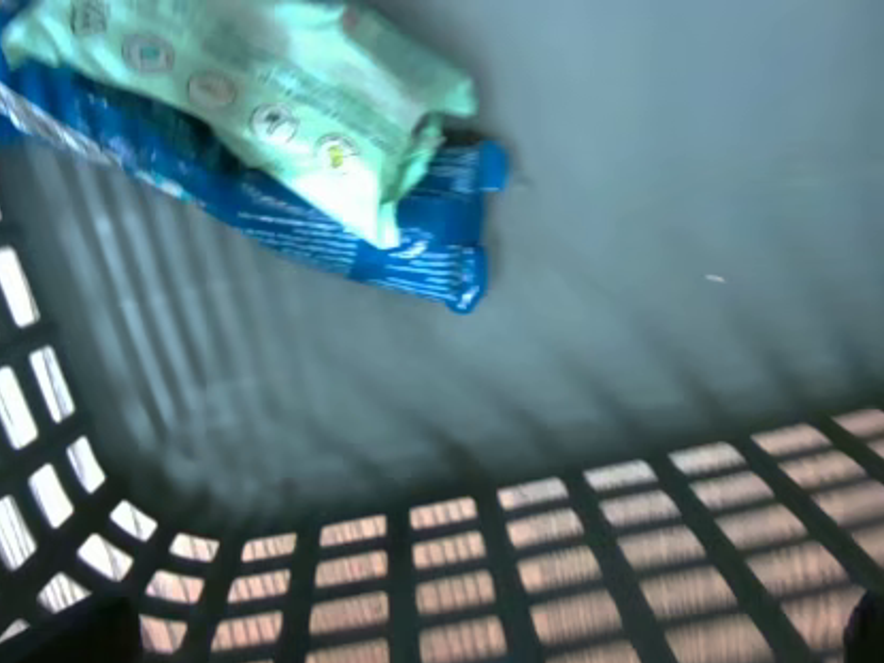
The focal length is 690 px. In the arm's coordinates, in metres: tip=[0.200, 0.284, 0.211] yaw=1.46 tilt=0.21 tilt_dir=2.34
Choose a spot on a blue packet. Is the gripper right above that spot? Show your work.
Blue packet: pixel (41, 103)
Spot straight below the gripper: (416, 326)
Offset right in the picture ≈ -0.112 m
Offset up in the picture ≈ 0.080 m
Picture right, in the arm's axes = (cos(yaw), sin(yaw)) = (cos(1.46), sin(1.46)) = (0.111, 0.994)
Picture up, in the arm's axes = (-sin(yaw), cos(yaw)) = (-0.994, 0.111)
Move = offset right × picture right + offset up × picture up = -0.112 × (0.111, 0.994) + 0.080 × (-0.994, 0.111) = (-0.092, -0.102) m
Goal = tip + move = (0.200, 0.284) + (-0.092, -0.102) = (0.108, 0.182) m
Length of the move = √((-0.092)² + (-0.102)²) = 0.137 m
Lined up (within 0.02 m)? 0.137 ≥ 0.02, so no
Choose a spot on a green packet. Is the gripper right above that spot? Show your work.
Green packet: pixel (320, 94)
Spot straight below the gripper: (416, 326)
Offset right in the picture ≈ -0.029 m
Offset up in the picture ≈ 0.082 m
Picture right, in the arm's axes = (cos(yaw), sin(yaw)) = (cos(1.46), sin(1.46)) = (0.111, 0.994)
Picture up, in the arm's axes = (-sin(yaw), cos(yaw)) = (-0.994, 0.111)
Move = offset right × picture right + offset up × picture up = -0.029 × (0.111, 0.994) + 0.082 × (-0.994, 0.111) = (-0.085, -0.020) m
Goal = tip + move = (0.200, 0.284) + (-0.085, -0.020) = (0.115, 0.264) m
Length of the move = √((-0.085)² + (-0.020)²) = 0.087 m
Lined up (within 0.02 m)? 0.087 ≥ 0.02, so no
